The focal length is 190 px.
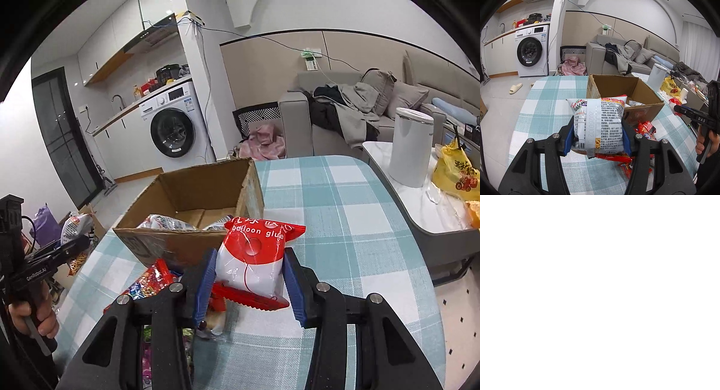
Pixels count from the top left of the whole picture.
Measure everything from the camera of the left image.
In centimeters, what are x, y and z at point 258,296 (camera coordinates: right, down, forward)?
(0.6, 5.2, 9.9)

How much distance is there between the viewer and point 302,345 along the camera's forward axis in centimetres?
15.9

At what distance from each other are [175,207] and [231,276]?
344 millimetres

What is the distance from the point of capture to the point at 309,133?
120.9 cm

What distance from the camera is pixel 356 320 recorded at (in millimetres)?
60

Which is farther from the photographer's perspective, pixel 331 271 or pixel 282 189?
pixel 282 189

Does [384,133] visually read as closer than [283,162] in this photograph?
No

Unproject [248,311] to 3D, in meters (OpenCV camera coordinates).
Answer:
(0.001, 0.134, 0.210)

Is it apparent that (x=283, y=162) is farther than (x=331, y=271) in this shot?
Yes

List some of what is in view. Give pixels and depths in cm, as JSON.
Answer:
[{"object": "box", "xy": [192, 192], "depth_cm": 36.9}]

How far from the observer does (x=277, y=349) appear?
16.2 cm

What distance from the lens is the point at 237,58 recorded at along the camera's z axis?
6.074ft

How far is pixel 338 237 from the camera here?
27.1cm

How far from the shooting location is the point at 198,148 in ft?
6.324

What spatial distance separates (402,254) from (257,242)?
0.836 feet

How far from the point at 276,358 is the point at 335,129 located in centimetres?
131.0

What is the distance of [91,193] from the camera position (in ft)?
6.998

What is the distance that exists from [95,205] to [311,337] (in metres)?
3.212
